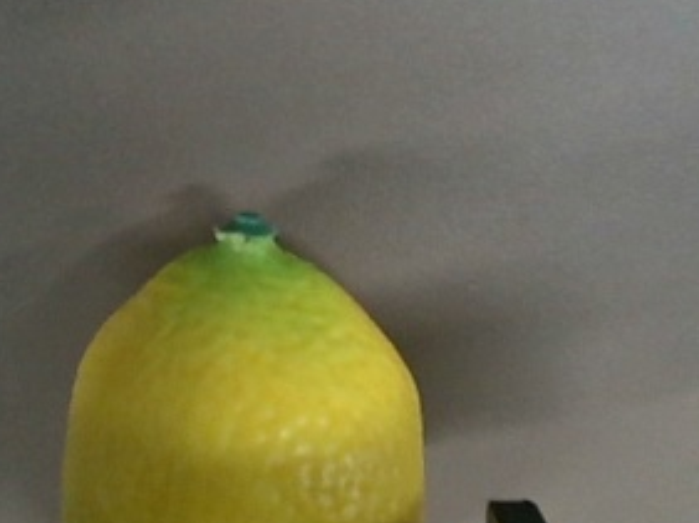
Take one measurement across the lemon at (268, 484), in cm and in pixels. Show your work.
True size ~ 5.5 cm
Edges: (65, 484), (422, 484)
Size in pixels = 422 - 65 = 357 px
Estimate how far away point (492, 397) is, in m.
0.189
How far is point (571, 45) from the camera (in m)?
0.158
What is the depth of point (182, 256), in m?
0.162
